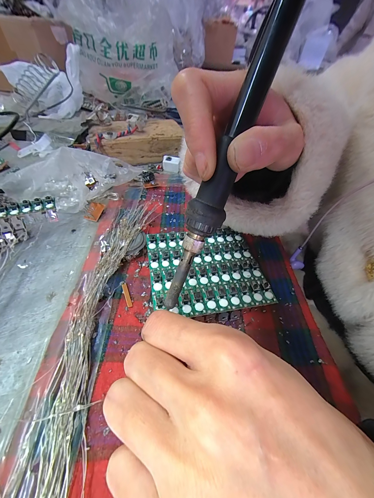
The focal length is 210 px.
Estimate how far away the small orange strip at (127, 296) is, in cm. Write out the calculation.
Edges: (123, 283), (130, 307)
Physical size ≈ 2.1 cm
Size in the image = √((130 - 123)² + (307 - 283)²) = 25 px
Distance from the camera = focal length × physical size / size in the image = 210 × 2.1 / 25 = 17.6 cm
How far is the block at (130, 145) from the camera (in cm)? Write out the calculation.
Edges: (90, 145), (181, 141)
Physical size ≈ 14.8 cm
Size in the image = √((181 - 90)² + (145 - 141)²) = 91 px
Distance from the camera = focal length × physical size / size in the image = 210 × 14.8 / 91 = 34.2 cm
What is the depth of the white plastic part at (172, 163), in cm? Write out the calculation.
Edges: (170, 156), (170, 173)
Physical size ≈ 2.6 cm
Size in the image = 173 - 156 = 17 px
Distance from the camera = focal length × physical size / size in the image = 210 × 2.6 / 17 = 32.1 cm
